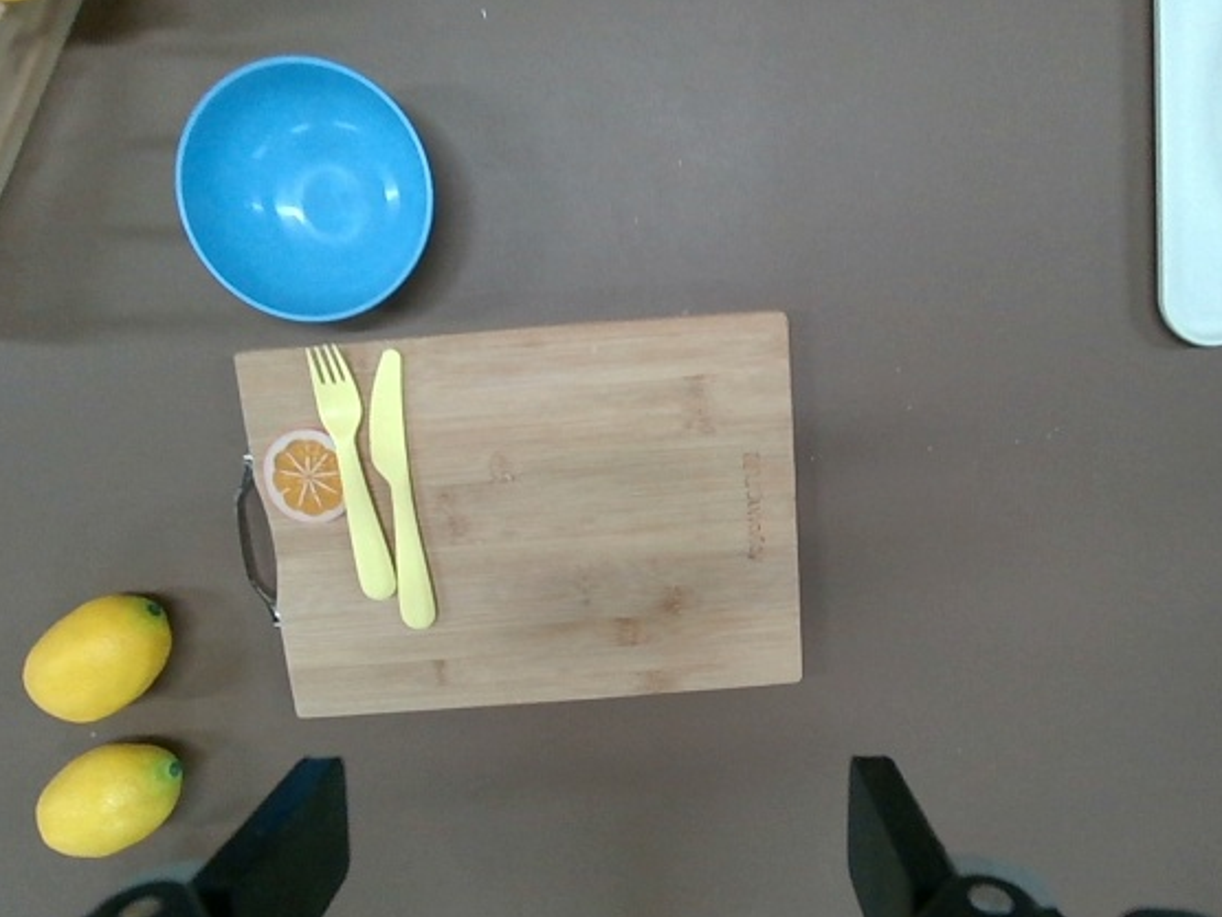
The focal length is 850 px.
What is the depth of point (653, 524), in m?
0.524
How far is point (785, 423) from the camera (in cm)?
51.3
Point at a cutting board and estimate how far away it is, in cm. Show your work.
Position in the image: (581, 511)
Edges: (243, 535), (793, 498)
Apparent size = √((793 - 243)² + (535 - 498)²) = 551 px
True size ≈ 34.5 cm
Distance = focal length × true size / apparent size = 850 × 34.5 / 551 = 53.2 cm
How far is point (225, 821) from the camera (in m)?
0.573
